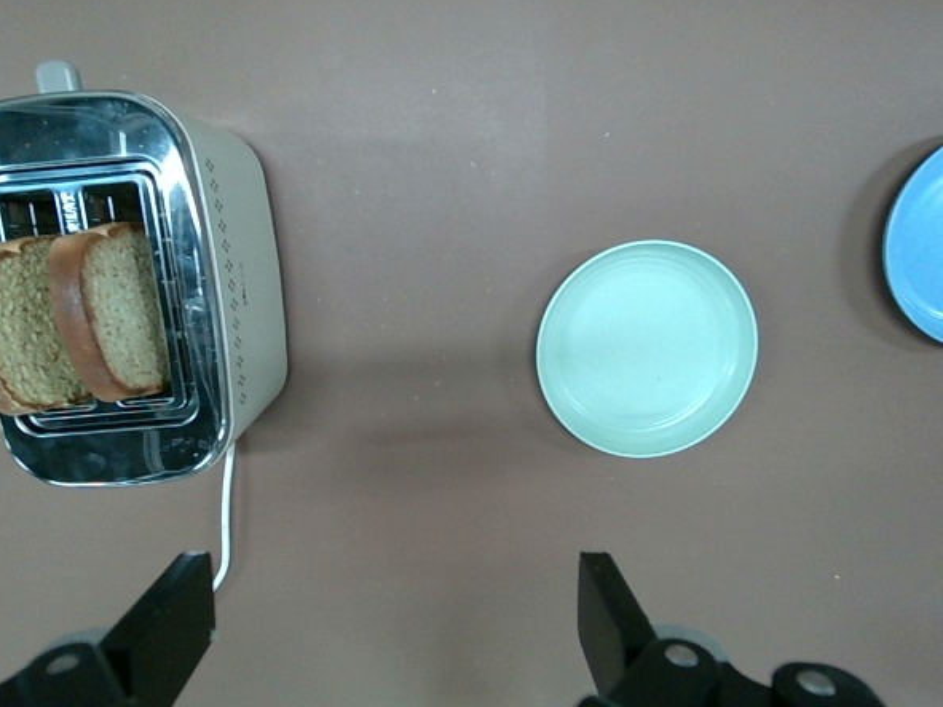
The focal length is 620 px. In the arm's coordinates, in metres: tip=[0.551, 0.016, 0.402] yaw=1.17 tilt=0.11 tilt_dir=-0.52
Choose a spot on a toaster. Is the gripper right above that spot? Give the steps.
Toaster: pixel (61, 160)
Where the gripper would land: (432, 310)
Error right in the picture ~ -0.215 m
Error up in the picture ~ 0.126 m
Picture right, in the arm's axes = (cos(yaw), sin(yaw)) = (cos(1.17), sin(1.17)) = (0.390, 0.921)
Picture up, in the arm's axes = (-sin(yaw), cos(yaw)) = (-0.921, 0.390)
Move = error right * picture right + error up * picture up = -0.215 * (0.390, 0.921) + 0.126 * (-0.921, 0.390) = (-0.200, -0.149) m
Goal = tip + move = (0.551, 0.016) + (-0.200, -0.149) = (0.351, -0.133) m
Length of the move = sqrt((-0.200)**2 + (-0.149)**2) = 0.249 m
Lined up (within 0.02 m)? 0.249 >= 0.02, so no
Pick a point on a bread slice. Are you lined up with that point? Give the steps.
Bread slice: pixel (107, 315)
Where the gripper would land: (432, 310)
Error right in the picture ~ -0.182 m
Error up in the picture ~ 0.037 m
Picture right, in the arm's axes = (cos(yaw), sin(yaw)) = (cos(1.17), sin(1.17)) = (0.390, 0.921)
Picture up, in the arm's axes = (-sin(yaw), cos(yaw)) = (-0.921, 0.390)
Move = error right * picture right + error up * picture up = -0.182 * (0.390, 0.921) + 0.037 * (-0.921, 0.390) = (-0.105, -0.153) m
Goal = tip + move = (0.551, 0.016) + (-0.105, -0.153) = (0.446, -0.137) m
Length of the move = sqrt((-0.105)**2 + (-0.153)**2) = 0.186 m
Lined up (within 0.02 m)? 0.186 >= 0.02, so no
